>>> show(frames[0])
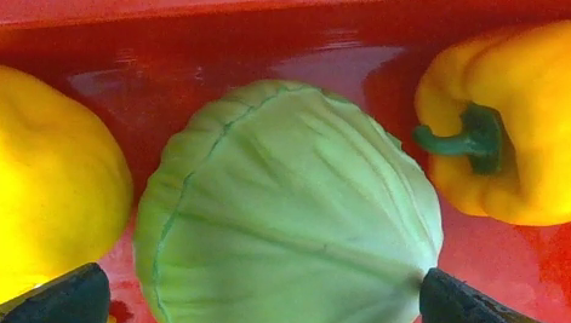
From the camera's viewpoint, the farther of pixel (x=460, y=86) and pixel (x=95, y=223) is pixel (x=460, y=86).
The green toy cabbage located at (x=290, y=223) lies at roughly 133 mm from the camera.
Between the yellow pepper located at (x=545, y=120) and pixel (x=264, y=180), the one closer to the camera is pixel (x=264, y=180).
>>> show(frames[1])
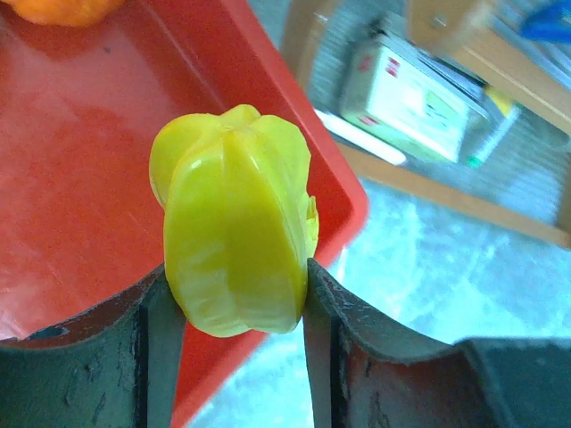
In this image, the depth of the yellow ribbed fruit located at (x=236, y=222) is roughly 101 mm.
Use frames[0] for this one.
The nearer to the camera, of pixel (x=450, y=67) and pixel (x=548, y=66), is pixel (x=548, y=66).
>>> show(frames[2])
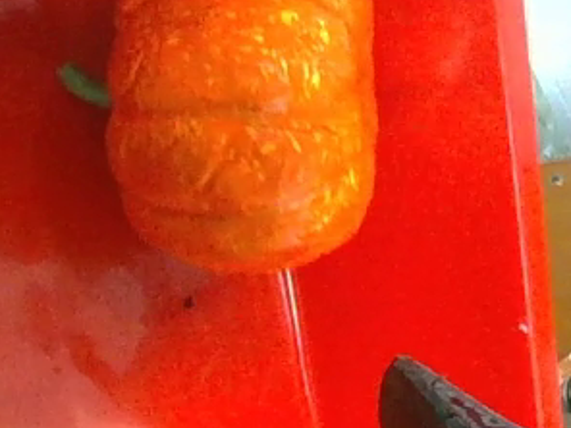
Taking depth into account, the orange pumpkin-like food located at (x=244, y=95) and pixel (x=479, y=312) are 100 mm apart.
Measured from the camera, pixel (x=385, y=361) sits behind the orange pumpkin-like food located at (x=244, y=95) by 87 mm.
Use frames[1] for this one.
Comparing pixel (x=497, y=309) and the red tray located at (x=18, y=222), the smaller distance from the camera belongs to the red tray located at (x=18, y=222).
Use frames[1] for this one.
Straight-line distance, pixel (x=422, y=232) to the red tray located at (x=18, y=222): 362 mm.
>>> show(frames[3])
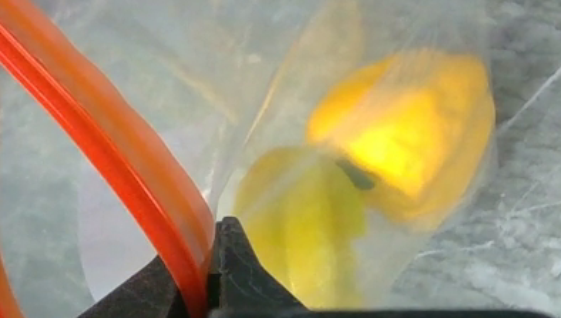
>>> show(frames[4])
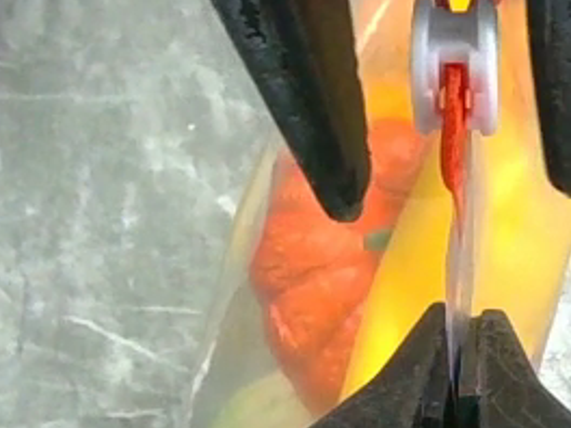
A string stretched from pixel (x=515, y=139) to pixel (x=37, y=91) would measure 309 mm.
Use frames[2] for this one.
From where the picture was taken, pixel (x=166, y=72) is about 154 mm away.
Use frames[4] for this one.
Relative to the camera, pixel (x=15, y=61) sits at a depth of 442 mm.
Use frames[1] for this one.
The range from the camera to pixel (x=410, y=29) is 189 mm.
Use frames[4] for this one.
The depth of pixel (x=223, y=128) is 428 mm.
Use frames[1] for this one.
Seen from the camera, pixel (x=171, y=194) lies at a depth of 99 mm.
